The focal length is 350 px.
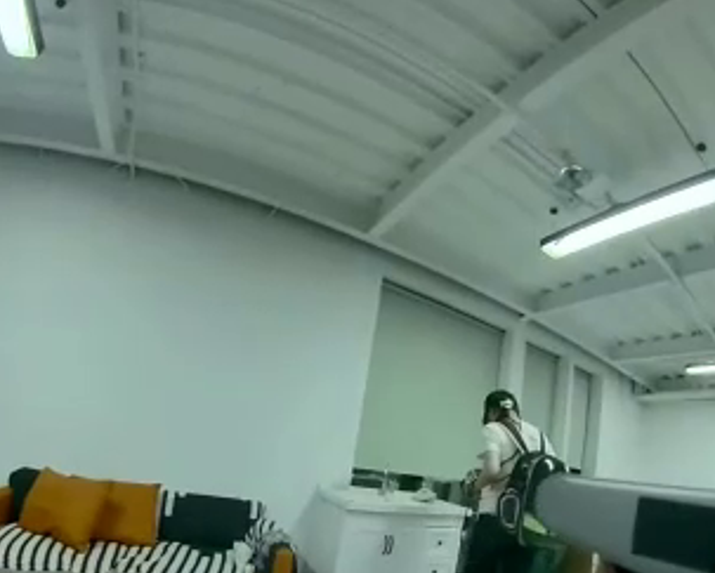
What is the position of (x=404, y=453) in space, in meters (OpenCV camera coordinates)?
(0.385, 1.316, 2.612)

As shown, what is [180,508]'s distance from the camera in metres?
1.70

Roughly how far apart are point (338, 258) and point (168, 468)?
1889 mm

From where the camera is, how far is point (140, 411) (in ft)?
6.15

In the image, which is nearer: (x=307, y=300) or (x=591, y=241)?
(x=591, y=241)

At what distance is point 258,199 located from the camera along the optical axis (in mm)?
2510

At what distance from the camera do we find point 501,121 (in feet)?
5.46

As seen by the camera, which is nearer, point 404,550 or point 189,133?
point 404,550

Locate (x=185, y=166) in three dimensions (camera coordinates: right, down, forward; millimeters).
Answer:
(-1113, -844, 2347)

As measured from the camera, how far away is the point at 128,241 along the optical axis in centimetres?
221.3

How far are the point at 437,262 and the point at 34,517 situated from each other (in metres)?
3.15

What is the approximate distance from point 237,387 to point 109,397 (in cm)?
79.3

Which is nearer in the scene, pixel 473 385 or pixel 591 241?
pixel 591 241

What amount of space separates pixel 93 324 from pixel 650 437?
6197mm

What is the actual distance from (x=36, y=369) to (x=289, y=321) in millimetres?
1643

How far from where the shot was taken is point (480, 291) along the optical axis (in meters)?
3.10

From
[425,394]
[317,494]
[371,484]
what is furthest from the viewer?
[425,394]

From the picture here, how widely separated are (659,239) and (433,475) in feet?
8.25

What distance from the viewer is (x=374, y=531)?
1742mm

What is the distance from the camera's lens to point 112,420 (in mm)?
1790

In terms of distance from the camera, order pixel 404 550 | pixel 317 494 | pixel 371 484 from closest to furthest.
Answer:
1. pixel 404 550
2. pixel 317 494
3. pixel 371 484

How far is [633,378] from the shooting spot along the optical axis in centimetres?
398.1

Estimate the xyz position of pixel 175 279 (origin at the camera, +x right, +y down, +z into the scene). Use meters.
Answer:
(-1.168, -0.095, 2.253)
